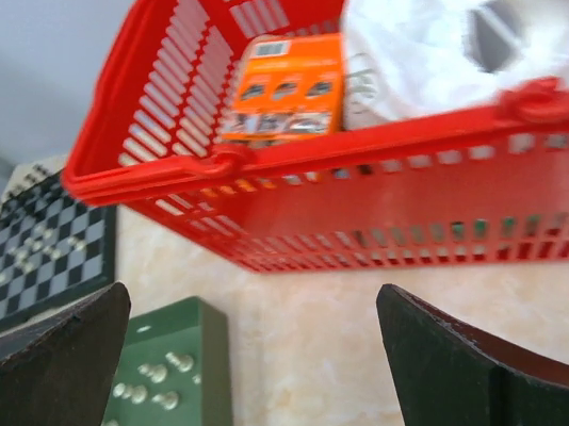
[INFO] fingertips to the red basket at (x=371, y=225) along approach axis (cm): 13.1
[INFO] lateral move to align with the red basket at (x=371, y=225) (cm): 8.6 to the right
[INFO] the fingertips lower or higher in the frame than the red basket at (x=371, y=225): lower
